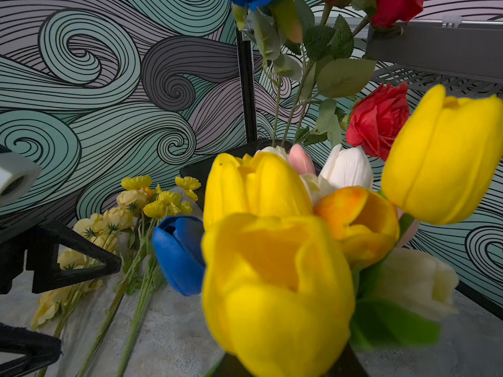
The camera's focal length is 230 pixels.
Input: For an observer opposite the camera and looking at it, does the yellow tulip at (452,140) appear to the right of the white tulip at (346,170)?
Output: No
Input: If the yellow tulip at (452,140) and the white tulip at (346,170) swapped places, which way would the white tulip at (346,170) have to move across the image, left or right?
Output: Right
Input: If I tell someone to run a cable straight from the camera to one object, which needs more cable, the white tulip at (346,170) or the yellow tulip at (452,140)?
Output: The white tulip
